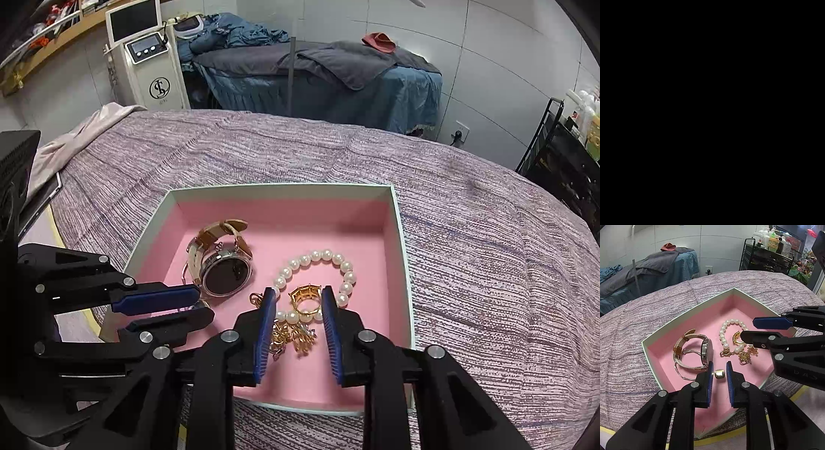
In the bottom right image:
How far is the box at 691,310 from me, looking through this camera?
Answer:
16.7 cm.
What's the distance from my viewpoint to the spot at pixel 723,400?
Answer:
13.1 cm.
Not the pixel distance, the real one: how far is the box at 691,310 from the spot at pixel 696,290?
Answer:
14.5 cm.
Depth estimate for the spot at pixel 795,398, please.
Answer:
11.2 cm.
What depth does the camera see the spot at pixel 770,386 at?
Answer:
13.4 cm.
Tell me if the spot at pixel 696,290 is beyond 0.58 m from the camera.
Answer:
No.
